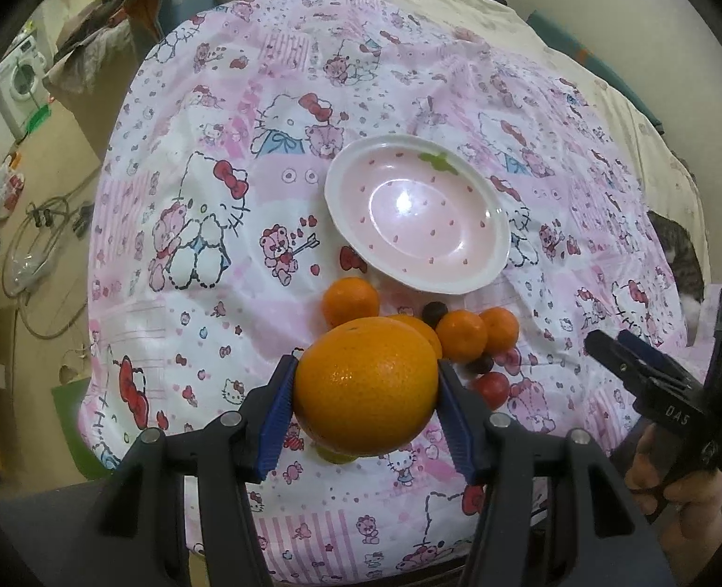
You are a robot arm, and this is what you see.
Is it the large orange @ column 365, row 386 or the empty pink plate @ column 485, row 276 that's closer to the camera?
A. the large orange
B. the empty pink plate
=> A.
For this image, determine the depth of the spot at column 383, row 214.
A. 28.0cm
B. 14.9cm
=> A.
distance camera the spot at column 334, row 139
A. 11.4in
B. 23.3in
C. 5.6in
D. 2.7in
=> A.
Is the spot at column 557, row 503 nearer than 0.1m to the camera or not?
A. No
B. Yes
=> B.
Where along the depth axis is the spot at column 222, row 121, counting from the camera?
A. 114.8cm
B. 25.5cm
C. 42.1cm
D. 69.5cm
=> B.
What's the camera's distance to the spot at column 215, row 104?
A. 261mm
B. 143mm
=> A.
